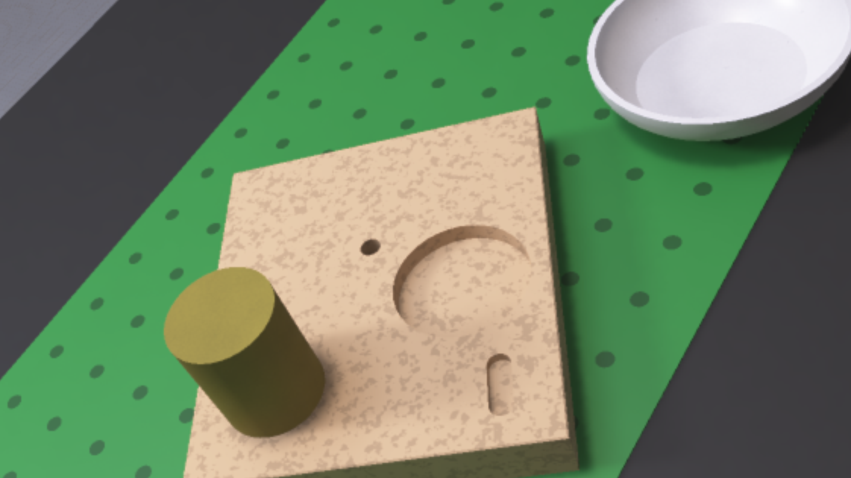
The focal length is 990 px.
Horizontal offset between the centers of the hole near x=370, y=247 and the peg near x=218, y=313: 6.1 centimeters
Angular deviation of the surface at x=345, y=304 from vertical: 90°
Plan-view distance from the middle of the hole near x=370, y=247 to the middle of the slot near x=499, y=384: 7.6 centimeters
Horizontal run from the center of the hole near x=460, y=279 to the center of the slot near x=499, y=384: 4.4 centimeters
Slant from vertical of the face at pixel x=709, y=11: 50°
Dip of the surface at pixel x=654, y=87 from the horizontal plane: 0°
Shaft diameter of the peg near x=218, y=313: 3.4 centimeters
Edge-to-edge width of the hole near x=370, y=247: 0.7 centimeters
